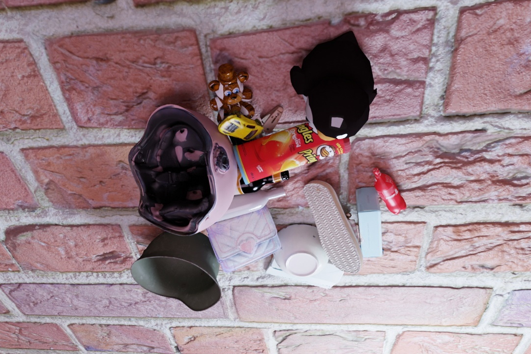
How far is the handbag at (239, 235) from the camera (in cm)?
108.9
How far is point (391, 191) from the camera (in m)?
0.98
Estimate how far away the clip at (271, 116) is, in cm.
90.7
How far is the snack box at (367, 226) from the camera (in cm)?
106.3
